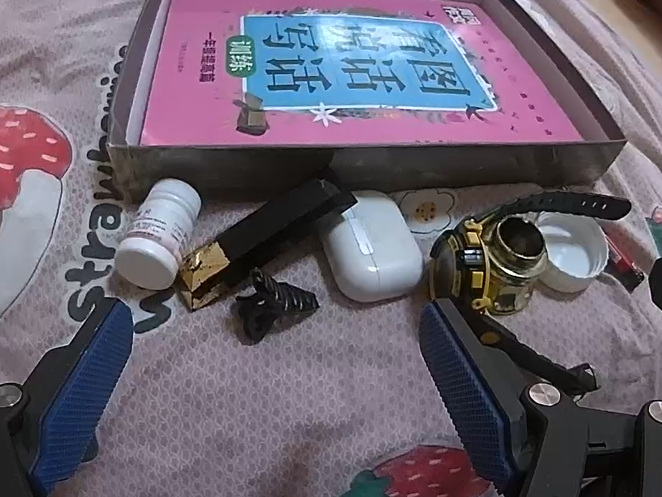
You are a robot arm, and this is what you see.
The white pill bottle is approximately 1 inch in width.
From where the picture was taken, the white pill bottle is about 7 inches away.
